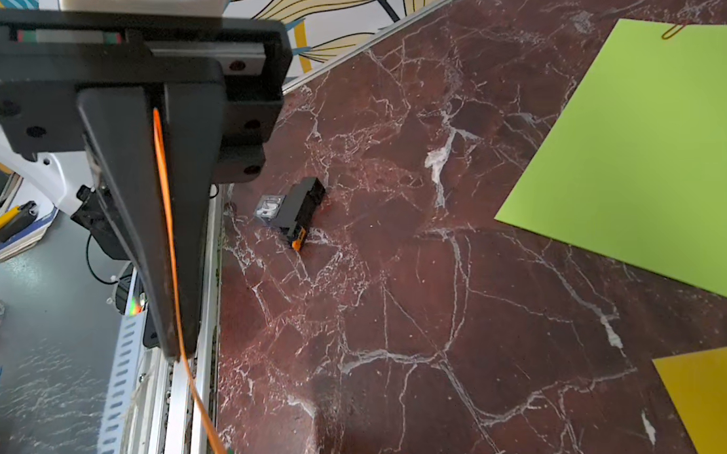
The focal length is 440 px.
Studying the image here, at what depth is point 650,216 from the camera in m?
0.35

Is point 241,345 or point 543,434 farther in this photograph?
point 241,345

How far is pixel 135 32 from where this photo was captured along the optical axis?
0.426ft

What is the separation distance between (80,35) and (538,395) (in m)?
0.31

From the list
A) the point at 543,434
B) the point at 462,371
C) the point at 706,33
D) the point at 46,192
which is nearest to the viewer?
the point at 543,434

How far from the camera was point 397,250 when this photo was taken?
0.41 meters

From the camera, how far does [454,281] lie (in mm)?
371

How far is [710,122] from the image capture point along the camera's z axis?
37.1cm

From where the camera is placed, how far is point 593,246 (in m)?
0.35

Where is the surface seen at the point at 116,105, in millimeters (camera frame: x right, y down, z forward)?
(-74, -34, 120)

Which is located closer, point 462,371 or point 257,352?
point 462,371

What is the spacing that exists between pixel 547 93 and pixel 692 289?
0.20m

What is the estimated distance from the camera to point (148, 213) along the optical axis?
0.12m

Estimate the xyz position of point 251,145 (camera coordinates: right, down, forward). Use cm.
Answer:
(-5.0, -3.3, 18.8)

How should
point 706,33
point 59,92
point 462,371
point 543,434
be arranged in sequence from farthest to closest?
1. point 706,33
2. point 462,371
3. point 543,434
4. point 59,92

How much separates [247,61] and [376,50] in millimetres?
457

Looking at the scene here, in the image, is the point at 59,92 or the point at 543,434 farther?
the point at 543,434

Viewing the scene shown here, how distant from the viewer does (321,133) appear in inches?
21.03

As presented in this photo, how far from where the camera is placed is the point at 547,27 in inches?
19.28

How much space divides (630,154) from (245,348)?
1.126 ft

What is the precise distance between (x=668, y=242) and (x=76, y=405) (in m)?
0.54

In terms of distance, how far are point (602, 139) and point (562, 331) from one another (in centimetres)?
15.5

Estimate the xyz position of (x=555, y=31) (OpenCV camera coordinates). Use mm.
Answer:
(178, -177, 483)
